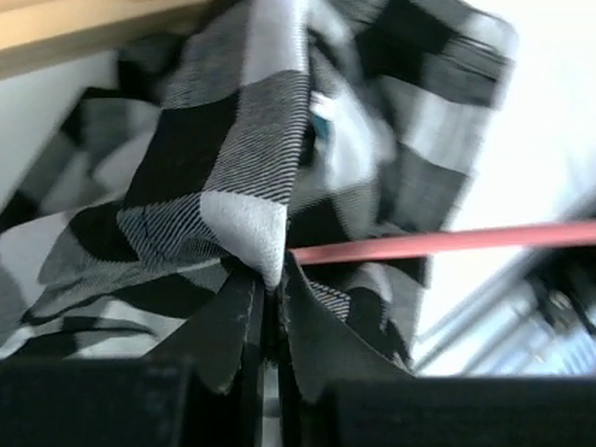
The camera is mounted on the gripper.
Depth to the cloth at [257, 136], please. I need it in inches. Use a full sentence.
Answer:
The depth of the cloth at [257, 136] is 5.0 inches.
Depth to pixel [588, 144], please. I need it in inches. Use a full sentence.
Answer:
The depth of pixel [588, 144] is 21.6 inches.
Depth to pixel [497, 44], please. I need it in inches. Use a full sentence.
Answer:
The depth of pixel [497, 44] is 9.8 inches.
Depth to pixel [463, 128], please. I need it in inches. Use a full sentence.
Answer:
The depth of pixel [463, 128] is 10.4 inches.
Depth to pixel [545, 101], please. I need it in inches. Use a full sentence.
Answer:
The depth of pixel [545, 101] is 20.3 inches.
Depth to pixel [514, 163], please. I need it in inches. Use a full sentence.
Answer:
The depth of pixel [514, 163] is 19.2 inches.
